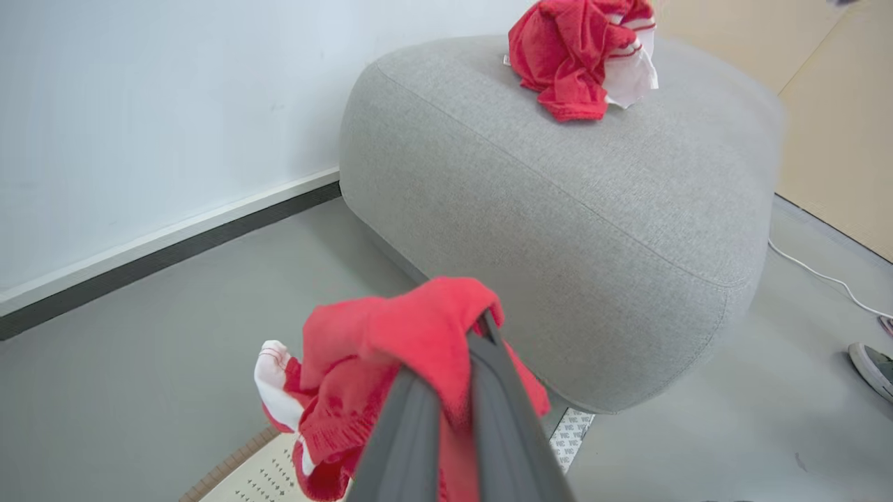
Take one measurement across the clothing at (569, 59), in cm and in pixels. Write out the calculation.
Real span ~ 15.2 cm
Opposite edges: (511, 62), (650, 56)
Apparent span = sqrt((650 - 511)**2 + (62 - 56)**2) = 139 px
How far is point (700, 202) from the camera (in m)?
0.334
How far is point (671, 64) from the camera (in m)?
0.564
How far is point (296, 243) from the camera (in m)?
0.630
